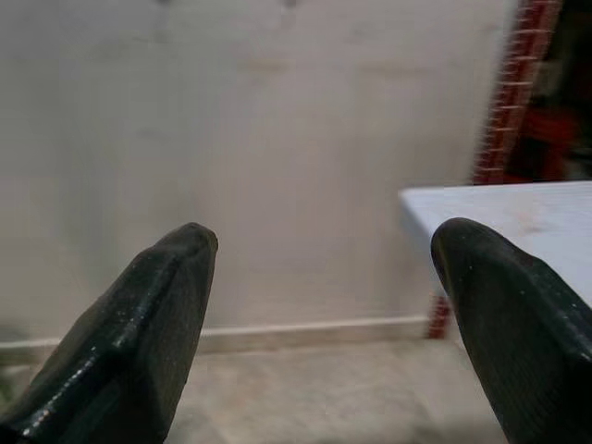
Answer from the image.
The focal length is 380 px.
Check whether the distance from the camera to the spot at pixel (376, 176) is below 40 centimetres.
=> Nope.
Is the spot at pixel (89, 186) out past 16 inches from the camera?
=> Yep.
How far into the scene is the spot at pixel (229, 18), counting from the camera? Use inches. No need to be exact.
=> Maybe 30 inches.
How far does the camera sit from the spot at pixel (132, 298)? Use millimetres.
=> Roughly 63 millimetres.
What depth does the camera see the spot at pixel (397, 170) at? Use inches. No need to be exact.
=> Around 36 inches.
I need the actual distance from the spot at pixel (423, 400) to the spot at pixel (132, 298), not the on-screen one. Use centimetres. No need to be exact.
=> approx 111 centimetres
